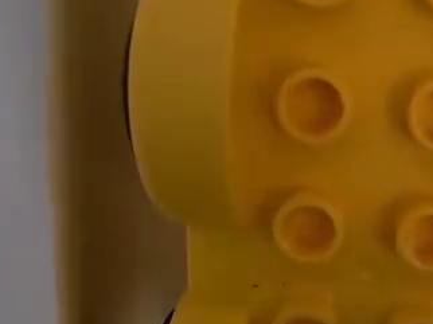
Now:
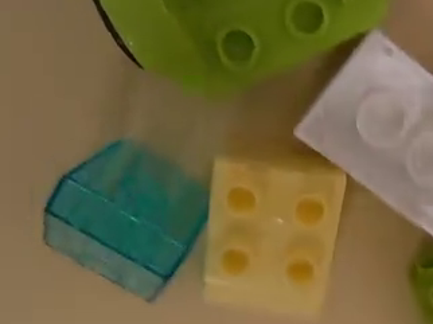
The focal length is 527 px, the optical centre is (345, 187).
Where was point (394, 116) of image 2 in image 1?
out of view
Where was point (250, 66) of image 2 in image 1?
moved
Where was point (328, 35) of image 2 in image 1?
moved
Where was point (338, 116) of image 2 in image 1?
out of view
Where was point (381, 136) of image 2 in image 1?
out of view
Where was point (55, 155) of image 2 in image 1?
out of view
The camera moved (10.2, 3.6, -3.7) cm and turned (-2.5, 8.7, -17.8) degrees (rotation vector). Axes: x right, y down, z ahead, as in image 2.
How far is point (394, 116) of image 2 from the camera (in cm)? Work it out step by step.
In image 1: out of view, so can't triangulate
Depth ~ 12.9 cm
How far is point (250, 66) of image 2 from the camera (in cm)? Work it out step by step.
In image 1: it moved, so can't triangulate
Depth ~ 11.6 cm
